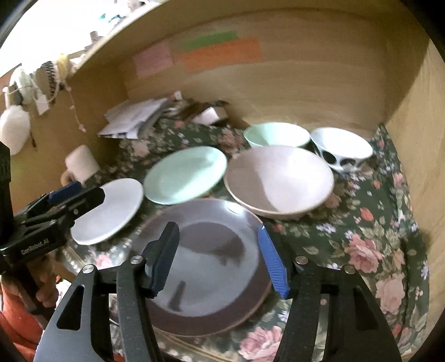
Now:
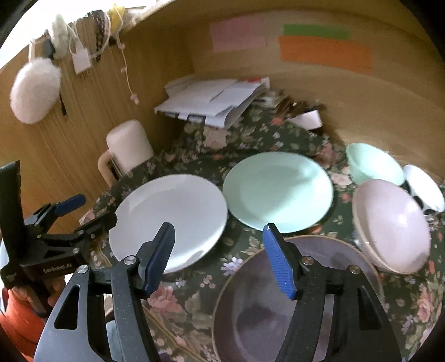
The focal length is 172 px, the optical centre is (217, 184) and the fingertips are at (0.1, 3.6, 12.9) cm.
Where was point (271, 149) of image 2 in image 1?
[182, 147]
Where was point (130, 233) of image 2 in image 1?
[84, 224]
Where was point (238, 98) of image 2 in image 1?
[147, 114]
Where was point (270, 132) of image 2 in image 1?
[176, 134]
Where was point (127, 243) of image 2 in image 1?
[84, 231]
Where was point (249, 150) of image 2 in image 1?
[167, 151]
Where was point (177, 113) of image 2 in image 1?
[111, 134]
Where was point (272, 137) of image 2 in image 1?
[178, 137]
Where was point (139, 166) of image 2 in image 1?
[89, 178]
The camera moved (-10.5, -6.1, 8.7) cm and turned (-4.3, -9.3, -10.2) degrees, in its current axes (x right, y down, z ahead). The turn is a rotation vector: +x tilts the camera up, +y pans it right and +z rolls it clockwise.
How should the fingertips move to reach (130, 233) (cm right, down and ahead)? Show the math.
Match in image 1: (84, 224)
Lens distortion: significant, but it mostly cancels in the depth
Corrected for the turn = (84, 224) rotated by (4.3, 9.3, 10.2) degrees = (122, 188)
Parallax in y = 188 - 233 = -45 px
Pixels from centre = 188 - 184 = 4 px
Depth = (focal length * move down - pixels from centre * move ahead) / parallax = (172 * (-6.1) - 4 * 8.7) / (-45) = (-1049.2 - 34.8) / (-45) = -1084 / (-45) = 24.1 cm
Right of the camera ~ -14.0 cm
Down from the camera ~ 7.7 cm
From the fingertips = (right, down, depth) - fingertips = (-14.0, 7.7, 24.1) - (0.1, 3.6, 12.9) = (-14.1, 4.1, 11.2) cm
Between the fingers? no
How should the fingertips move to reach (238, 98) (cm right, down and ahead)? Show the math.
Match in image 1: (147, 114)
Lens distortion: too large to triangulate
Estimated depth ~ 26.5 cm
Right of the camera ~ 3.5 cm
Down from the camera ~ -14.7 cm
From the fingertips = (right, down, depth) - fingertips = (3.5, -14.7, 26.5) - (0.1, 3.6, 12.9) = (3.4, -18.3, 13.6) cm
Between the fingers? no
